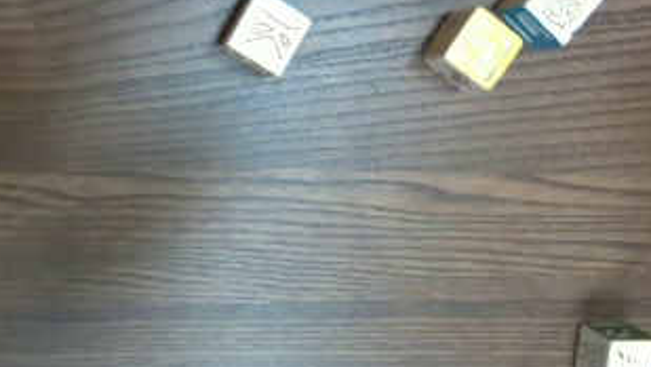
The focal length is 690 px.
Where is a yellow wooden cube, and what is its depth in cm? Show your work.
Location: (472, 51)
Edges: (443, 27), (505, 71)
Apparent size = sqrt((505 - 443)^2 + (71 - 27)^2) = 76 px
Physical size: about 3.7 cm
Depth = focal length * physical size / apparent size = 690 * 3.7 / 76 = 33.6 cm
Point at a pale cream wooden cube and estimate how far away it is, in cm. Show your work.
Location: (266, 36)
Edges: (248, 64), (285, 2)
Apparent size = sqrt((285 - 248)^2 + (64 - 2)^2) = 72 px
Physical size: about 3.2 cm
Depth = focal length * physical size / apparent size = 690 * 3.2 / 72 = 30.7 cm
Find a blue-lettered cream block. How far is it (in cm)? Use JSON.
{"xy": [553, 1], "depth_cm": 32.6}
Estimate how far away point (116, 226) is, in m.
0.354
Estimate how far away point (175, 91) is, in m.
0.344
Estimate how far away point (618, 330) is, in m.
0.391
